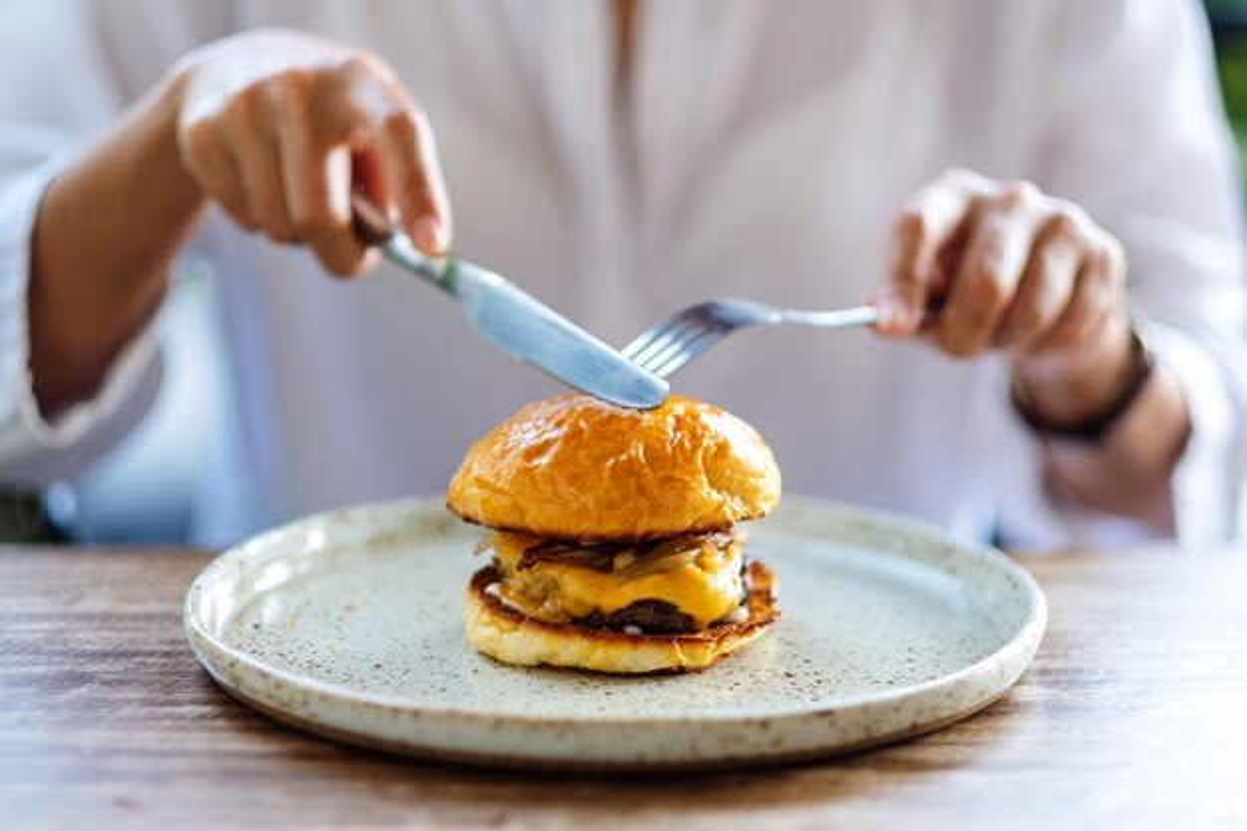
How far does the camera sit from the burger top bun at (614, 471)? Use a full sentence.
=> The scene depth at the burger top bun at (614, 471) is 620 mm.
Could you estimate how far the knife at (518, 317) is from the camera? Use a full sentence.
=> Judging by eye, the knife at (518, 317) is 678 mm from the camera.
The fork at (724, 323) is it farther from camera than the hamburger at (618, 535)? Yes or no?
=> Yes
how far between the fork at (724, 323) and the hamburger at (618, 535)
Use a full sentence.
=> The estimated distance from the hamburger at (618, 535) to the fork at (724, 323) is 125 mm.
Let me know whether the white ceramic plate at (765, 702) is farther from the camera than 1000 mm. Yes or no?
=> No
